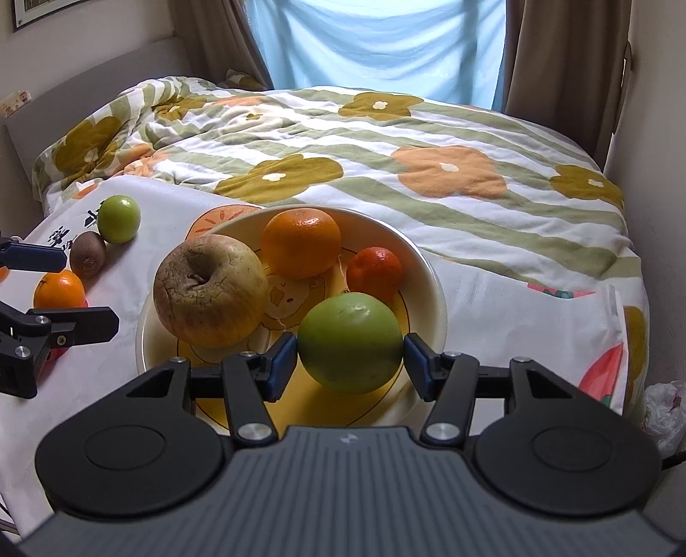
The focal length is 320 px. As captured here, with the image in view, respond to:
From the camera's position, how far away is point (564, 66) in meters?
0.835

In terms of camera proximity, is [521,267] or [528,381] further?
[521,267]

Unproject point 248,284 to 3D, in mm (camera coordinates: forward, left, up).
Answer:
(175, 56, -12)

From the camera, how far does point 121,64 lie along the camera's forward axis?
1030mm

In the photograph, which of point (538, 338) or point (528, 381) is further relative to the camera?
point (538, 338)

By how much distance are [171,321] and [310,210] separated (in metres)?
0.128

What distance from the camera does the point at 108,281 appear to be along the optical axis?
0.260 m

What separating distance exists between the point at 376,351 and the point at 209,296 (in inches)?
3.78

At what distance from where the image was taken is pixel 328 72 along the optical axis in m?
1.424

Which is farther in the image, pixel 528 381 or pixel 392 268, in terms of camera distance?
pixel 392 268

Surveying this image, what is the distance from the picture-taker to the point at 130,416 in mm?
52

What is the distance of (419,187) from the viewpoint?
663 millimetres

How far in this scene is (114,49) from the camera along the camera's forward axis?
0.997 meters

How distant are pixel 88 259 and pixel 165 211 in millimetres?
117

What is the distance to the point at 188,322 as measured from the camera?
6.30 inches

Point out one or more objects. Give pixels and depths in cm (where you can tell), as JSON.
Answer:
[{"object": "crumpled plastic bag", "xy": [665, 411]}, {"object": "orange", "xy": [58, 289]}, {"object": "wrinkled apple", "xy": [210, 291], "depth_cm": 16.4}, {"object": "small mandarin", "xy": [373, 272], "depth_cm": 20.6}, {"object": "kiwi", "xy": [88, 254], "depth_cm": 24.9}, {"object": "green fruit", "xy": [350, 343], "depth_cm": 12.6}]

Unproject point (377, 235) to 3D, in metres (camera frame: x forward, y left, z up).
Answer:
(0.237, -0.023, 0.020)

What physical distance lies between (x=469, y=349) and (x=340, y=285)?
0.339ft
